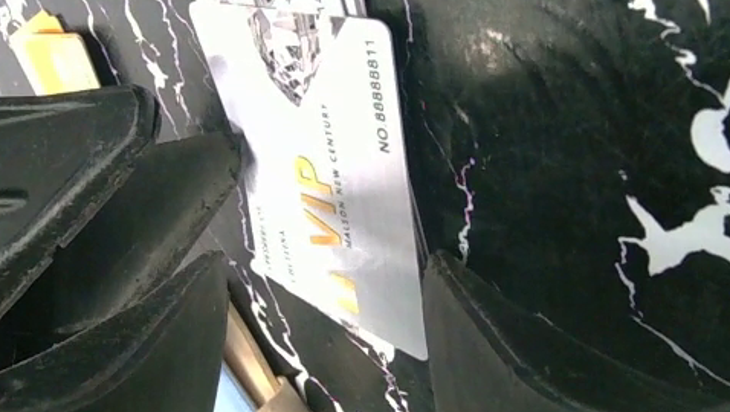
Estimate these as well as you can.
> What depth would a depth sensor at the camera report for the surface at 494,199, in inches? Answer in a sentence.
The distance from the camera to the surface at 494,199 is 5.2 inches.
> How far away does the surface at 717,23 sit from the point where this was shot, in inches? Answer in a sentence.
The distance between the lens and the surface at 717,23 is 3.5 inches.
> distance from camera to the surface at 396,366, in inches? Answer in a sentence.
Relative to the camera, the surface at 396,366 sits at a depth of 7.4 inches.
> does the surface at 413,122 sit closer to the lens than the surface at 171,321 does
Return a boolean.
False
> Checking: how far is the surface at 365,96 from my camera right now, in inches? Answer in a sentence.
Looking through the camera, the surface at 365,96 is about 5.3 inches away.
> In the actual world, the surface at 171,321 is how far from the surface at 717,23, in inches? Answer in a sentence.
The distance from the surface at 171,321 to the surface at 717,23 is 3.4 inches.
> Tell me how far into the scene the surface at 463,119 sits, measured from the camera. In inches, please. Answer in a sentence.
From where the picture was taken, the surface at 463,119 is about 5.0 inches away.
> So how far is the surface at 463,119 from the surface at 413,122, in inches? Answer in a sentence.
The distance of the surface at 463,119 from the surface at 413,122 is about 0.5 inches.
